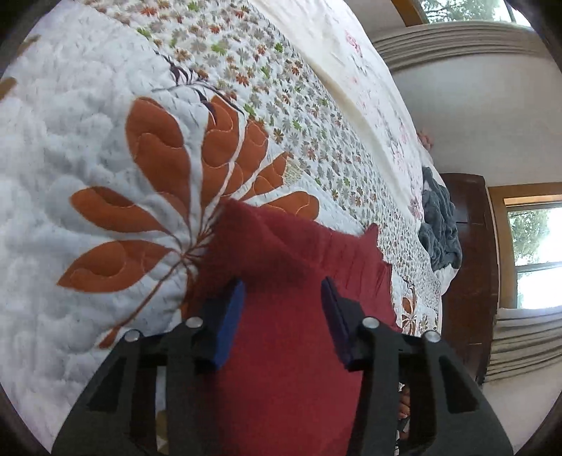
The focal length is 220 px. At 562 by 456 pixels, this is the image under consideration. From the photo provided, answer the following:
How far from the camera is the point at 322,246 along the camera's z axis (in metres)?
0.17

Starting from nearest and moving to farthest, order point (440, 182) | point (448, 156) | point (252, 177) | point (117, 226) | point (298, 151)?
point (117, 226), point (252, 177), point (298, 151), point (440, 182), point (448, 156)

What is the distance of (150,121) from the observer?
7.5 cm

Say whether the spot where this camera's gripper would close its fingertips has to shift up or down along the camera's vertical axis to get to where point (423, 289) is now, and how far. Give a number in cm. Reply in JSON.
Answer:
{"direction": "down", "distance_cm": 17.6}

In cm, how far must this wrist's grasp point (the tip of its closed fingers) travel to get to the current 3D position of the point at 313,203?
8.8

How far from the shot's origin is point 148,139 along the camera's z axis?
0.247 feet

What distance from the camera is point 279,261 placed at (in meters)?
0.12

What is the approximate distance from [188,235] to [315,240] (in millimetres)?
96

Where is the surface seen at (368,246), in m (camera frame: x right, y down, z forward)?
(0.104, 0.019, 0.245)

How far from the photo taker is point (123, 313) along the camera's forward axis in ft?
0.21

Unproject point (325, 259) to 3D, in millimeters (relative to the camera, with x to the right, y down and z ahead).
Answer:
(35, 22, 171)

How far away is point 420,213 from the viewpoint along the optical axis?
709 mm

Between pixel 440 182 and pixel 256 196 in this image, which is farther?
pixel 440 182

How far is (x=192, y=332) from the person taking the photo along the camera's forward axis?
0.218ft

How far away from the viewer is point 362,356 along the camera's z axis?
0.06 meters

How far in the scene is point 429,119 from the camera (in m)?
1.39

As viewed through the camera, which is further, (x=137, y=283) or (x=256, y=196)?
(x=256, y=196)

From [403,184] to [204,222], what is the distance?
602mm

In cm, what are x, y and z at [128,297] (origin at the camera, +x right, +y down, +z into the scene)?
(-6.1, 2.6, 6.7)

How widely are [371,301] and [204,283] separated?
23.0cm

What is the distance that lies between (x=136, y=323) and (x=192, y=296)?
0.03 meters

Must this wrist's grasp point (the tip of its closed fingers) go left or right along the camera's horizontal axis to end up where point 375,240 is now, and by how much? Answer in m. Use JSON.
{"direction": "right", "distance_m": 0.125}

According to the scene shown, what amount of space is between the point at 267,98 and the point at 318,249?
127mm

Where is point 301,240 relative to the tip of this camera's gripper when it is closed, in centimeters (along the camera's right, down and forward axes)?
(1.4, -2.9, 2.0)

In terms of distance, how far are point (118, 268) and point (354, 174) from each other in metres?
0.27

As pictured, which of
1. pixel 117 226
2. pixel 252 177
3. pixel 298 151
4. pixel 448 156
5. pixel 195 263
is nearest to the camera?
pixel 117 226

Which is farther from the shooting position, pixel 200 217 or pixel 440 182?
pixel 440 182
